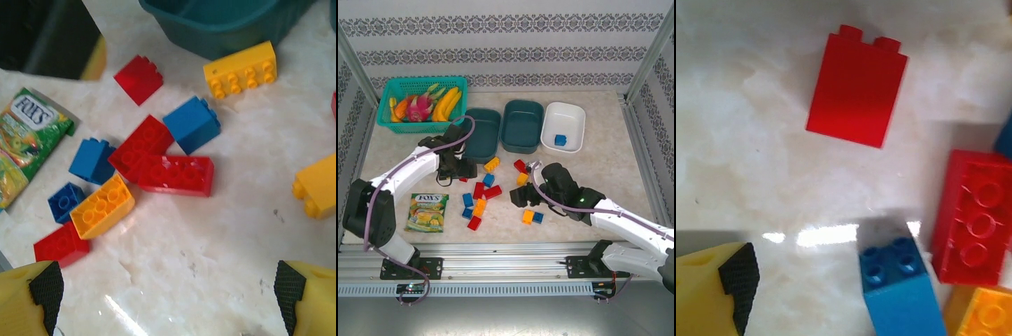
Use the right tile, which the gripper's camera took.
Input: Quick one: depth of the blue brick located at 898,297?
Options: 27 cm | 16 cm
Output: 16 cm
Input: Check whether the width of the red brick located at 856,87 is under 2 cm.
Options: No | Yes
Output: No
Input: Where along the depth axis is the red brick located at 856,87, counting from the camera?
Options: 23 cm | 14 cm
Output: 14 cm
